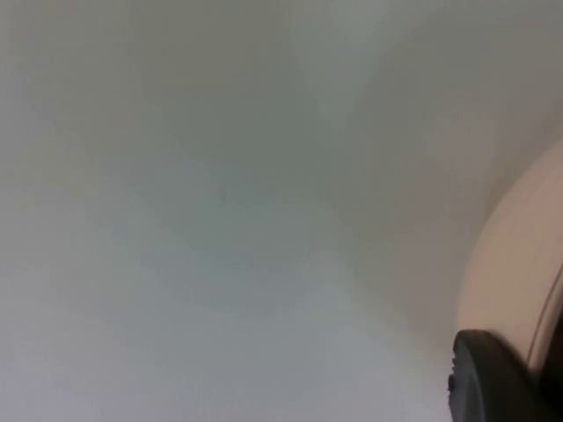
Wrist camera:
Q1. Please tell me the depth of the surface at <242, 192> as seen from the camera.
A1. 187 millimeters.

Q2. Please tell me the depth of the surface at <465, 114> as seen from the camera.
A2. 184 millimeters.

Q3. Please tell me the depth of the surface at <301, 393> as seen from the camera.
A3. 199 millimeters.

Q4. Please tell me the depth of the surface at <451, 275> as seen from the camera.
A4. 193 millimeters.

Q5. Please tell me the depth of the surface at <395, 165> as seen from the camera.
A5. 186 millimeters.

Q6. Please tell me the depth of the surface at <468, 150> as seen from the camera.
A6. 186 millimeters.

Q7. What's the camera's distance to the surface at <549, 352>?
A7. 104 millimeters.

